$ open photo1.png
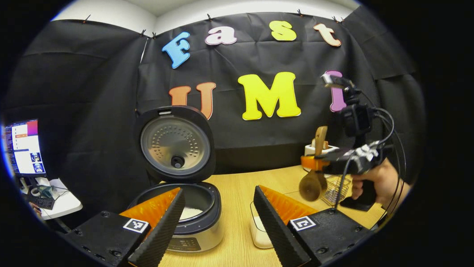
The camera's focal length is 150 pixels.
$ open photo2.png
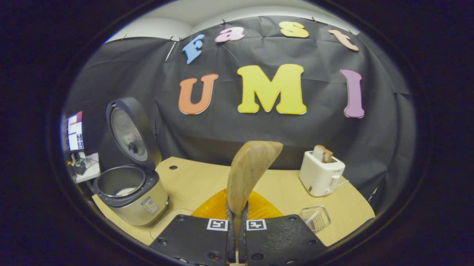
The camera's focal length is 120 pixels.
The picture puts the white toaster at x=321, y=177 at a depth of 34.7 cm.
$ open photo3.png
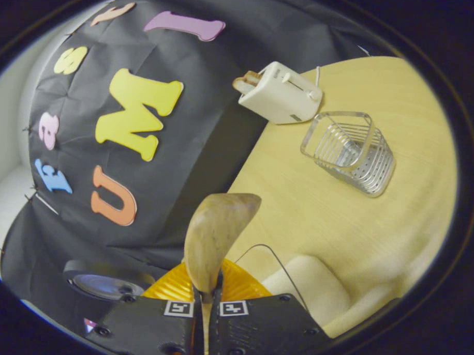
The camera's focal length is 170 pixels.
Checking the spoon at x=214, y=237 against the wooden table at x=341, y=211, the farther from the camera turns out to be the wooden table.
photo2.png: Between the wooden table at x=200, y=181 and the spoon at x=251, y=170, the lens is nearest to the spoon.
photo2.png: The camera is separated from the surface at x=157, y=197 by 24.6 cm.
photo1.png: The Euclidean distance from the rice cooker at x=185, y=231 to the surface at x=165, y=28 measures 151.7 cm.
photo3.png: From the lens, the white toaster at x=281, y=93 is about 34.6 cm away.
